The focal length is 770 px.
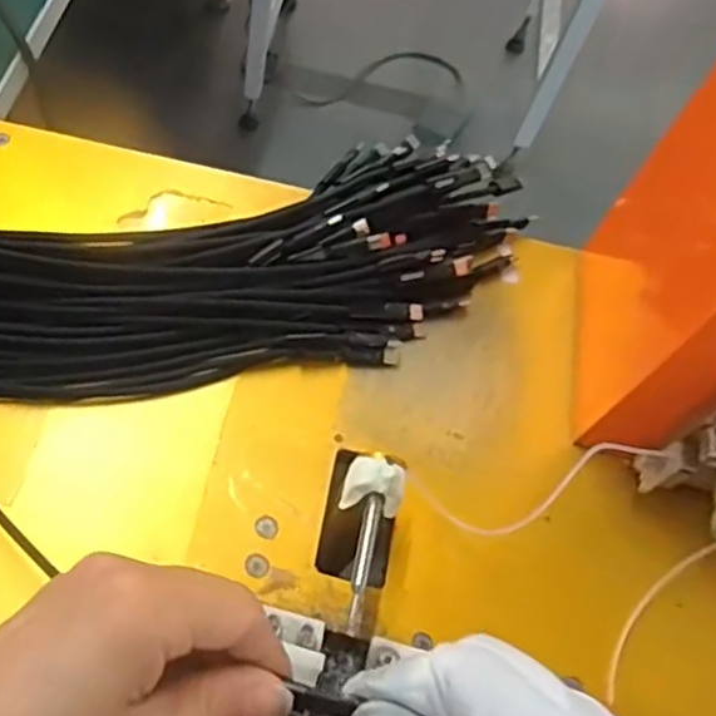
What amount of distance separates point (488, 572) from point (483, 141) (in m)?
1.305

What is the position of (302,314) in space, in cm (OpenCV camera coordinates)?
(-3.1, -2.1, 38.1)

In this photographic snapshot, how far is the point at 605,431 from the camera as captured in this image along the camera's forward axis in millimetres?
366

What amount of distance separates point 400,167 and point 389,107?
1248mm

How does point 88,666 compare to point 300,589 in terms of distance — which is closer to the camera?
point 88,666

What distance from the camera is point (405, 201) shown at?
1.355 feet

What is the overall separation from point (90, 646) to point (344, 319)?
0.222m

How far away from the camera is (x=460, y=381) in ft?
1.294

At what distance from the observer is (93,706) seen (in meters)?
0.192

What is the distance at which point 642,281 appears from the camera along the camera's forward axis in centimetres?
44.5

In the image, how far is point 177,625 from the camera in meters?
0.205

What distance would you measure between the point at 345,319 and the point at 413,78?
135.8 cm

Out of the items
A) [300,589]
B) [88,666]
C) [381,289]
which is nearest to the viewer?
[88,666]

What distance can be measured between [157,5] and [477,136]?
67.7 cm

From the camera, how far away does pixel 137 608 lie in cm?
20.1

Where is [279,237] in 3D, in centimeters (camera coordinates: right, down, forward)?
(-4.2, -5.8, 37.7)

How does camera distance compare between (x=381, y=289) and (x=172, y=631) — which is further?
(x=381, y=289)

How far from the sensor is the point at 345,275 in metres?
0.387

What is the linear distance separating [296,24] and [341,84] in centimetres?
23.2

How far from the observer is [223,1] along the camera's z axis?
1633 millimetres

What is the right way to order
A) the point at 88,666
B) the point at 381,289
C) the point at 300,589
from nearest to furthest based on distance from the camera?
1. the point at 88,666
2. the point at 300,589
3. the point at 381,289

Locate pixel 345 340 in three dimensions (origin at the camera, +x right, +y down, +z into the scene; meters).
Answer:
(-0.011, -0.008, 0.383)
